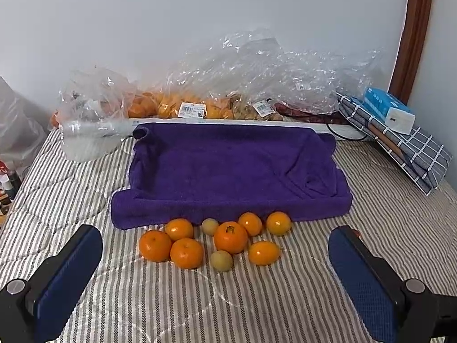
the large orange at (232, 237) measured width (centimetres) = 4.1
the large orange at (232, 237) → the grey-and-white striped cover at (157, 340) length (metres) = 0.154
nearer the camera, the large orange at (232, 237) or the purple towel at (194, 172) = large orange
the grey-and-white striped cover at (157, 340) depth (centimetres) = 23.8
